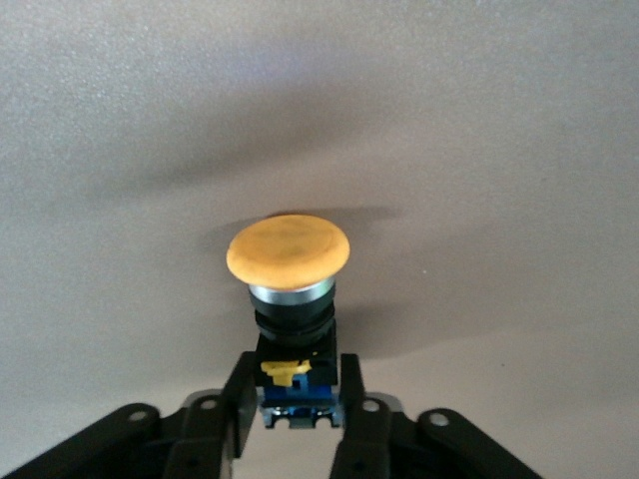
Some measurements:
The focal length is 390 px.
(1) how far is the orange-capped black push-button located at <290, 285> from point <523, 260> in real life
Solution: 3.6 in
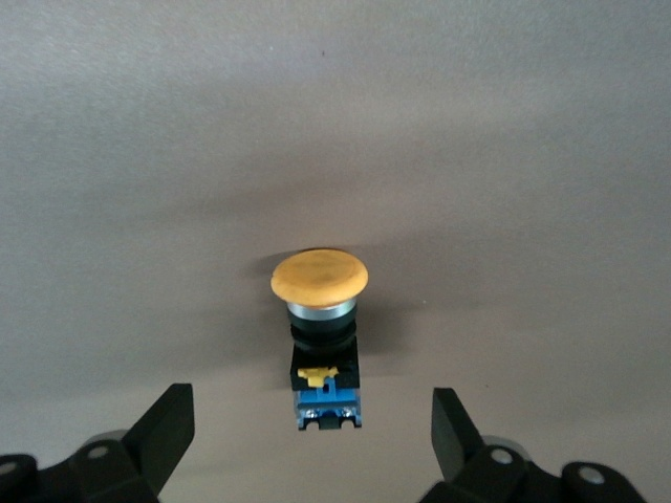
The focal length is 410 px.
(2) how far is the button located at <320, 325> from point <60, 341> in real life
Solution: 5.4 in
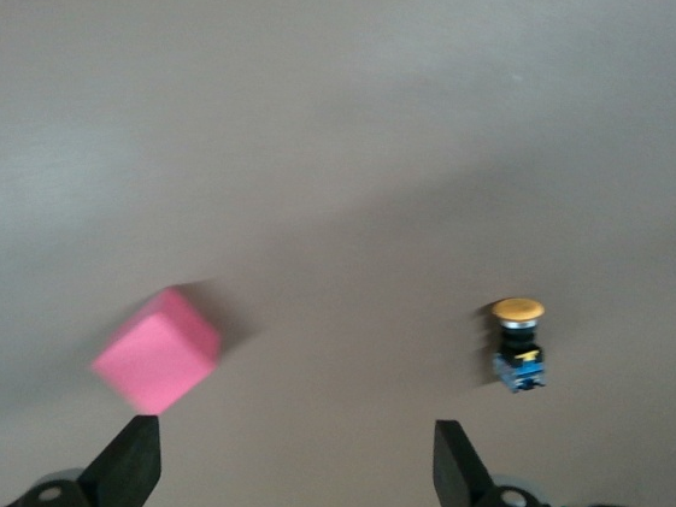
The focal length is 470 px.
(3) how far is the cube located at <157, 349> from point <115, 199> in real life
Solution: 4.7 in
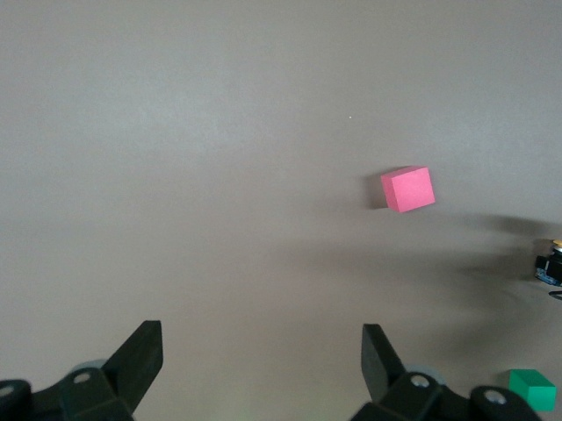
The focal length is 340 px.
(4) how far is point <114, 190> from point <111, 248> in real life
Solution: 4.2 in
